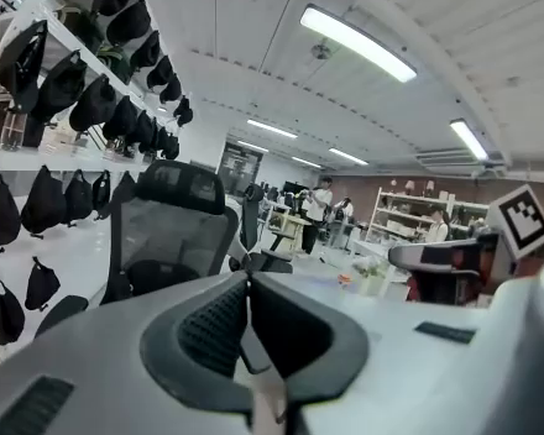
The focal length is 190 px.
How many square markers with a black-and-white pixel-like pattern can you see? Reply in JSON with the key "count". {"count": 1}
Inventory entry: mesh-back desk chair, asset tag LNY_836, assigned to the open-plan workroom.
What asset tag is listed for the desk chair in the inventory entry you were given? The asset tag listed for the desk chair is LNY_836.
Can you see whether the spot at column 346, row 204 or the spot at column 250, row 103 is farther from the camera? Reply in plain English. Looks like the spot at column 346, row 204.
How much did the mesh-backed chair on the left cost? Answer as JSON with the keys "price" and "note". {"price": null, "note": "I can't tell the price from the photo."}
How much distance separates the camera from the spot at column 263, row 169? Reply in plain English. The depth is 5.40 metres.
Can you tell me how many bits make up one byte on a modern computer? Eight bits
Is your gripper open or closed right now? My gripper looks closed, with its fingertips meeting.
the depth at the chair at column 168, row 236? Reply in plain English. 0.70 metres from the camera.
